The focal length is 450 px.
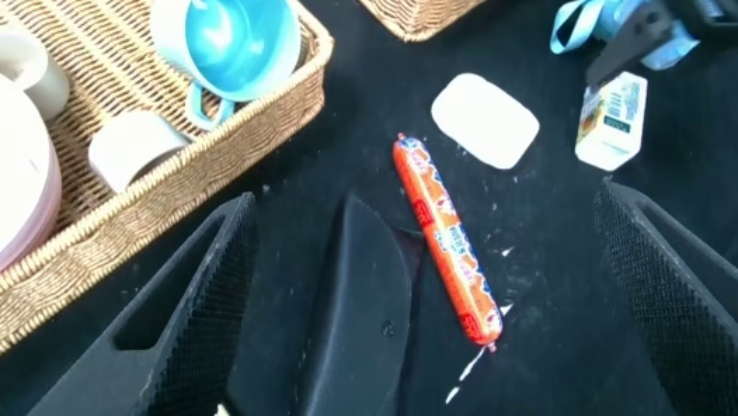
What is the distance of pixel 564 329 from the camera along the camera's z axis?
0.334m

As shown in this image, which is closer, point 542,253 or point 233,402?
point 233,402

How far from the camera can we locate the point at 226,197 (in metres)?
0.339

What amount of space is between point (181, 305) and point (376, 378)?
0.213 m

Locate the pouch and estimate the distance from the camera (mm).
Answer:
(364,332), 280 mm

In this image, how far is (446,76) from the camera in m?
0.410

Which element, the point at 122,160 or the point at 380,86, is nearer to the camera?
the point at 122,160

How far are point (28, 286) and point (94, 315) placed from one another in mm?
52

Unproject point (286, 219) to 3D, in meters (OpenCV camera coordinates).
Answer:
(-0.060, 0.009, 0.337)

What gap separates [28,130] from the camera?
0.253 meters

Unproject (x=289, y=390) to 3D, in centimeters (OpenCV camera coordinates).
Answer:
(-5.1, 11.8, 29.3)

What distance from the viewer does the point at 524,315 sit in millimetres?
334

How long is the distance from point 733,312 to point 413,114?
327mm

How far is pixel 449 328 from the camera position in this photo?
32.3cm

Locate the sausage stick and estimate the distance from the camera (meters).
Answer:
(446, 241), 0.322 meters

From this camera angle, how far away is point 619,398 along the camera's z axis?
319mm

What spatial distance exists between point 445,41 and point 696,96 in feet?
0.893

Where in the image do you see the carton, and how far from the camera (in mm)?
(612, 122), 367 mm

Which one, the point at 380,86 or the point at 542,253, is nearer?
the point at 542,253

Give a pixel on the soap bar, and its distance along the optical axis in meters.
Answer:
[486, 118], 0.387 meters

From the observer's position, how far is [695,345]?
0.261 ft
